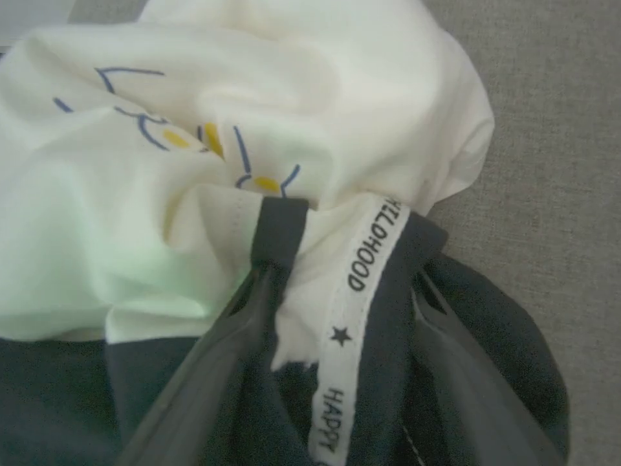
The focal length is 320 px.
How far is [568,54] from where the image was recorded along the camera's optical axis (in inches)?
5.52

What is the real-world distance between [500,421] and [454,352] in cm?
1.6

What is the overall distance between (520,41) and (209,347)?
197 millimetres

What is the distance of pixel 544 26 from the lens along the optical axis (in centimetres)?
14.8

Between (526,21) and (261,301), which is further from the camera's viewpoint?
(526,21)

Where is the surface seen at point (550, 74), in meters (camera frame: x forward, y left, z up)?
(0.140, -0.119, 0.079)

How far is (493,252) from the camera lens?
0.426 feet

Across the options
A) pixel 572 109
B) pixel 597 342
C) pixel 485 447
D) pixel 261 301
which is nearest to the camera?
pixel 485 447

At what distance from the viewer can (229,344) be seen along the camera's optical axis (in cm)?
7.3

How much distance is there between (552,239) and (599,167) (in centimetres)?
4.1

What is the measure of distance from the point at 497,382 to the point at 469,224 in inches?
3.55

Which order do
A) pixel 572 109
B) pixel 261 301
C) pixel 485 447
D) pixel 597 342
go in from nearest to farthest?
pixel 485 447 < pixel 261 301 < pixel 597 342 < pixel 572 109

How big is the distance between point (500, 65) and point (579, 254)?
0.331 ft

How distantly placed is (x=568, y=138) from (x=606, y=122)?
0.02m

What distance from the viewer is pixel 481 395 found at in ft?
0.19

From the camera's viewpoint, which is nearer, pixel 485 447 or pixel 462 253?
pixel 485 447

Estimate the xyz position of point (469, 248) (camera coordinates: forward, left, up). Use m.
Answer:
(0.133, -0.070, -0.007)

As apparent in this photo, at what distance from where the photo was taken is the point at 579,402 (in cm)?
10.9

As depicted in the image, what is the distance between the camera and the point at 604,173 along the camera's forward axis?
0.12m

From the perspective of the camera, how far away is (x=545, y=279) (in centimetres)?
12.1

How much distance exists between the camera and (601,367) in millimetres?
109

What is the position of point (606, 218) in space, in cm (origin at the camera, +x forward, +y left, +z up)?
(11.9, -12.6, 0.6)

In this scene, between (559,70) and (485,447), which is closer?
(485,447)
